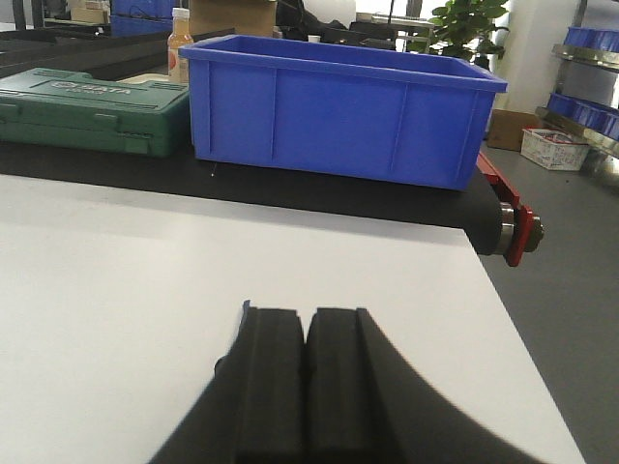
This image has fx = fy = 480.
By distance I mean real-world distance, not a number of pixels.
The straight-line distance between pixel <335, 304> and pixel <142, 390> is 8.4 in.
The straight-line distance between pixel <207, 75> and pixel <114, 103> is 6.7 in.
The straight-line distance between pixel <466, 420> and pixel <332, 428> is 0.9 in.
